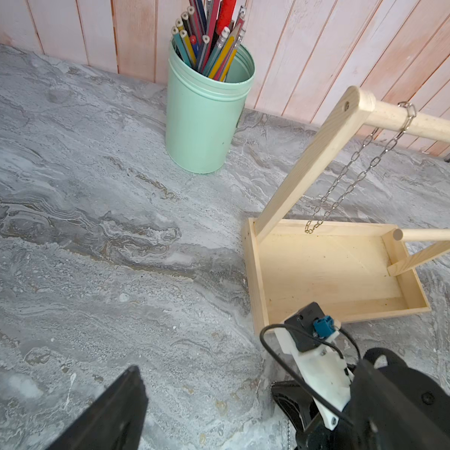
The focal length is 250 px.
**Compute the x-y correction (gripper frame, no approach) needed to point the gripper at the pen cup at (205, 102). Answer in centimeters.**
5.2 centimeters left, then 8.0 centimeters up

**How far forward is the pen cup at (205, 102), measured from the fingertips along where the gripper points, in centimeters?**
27.9 centimeters

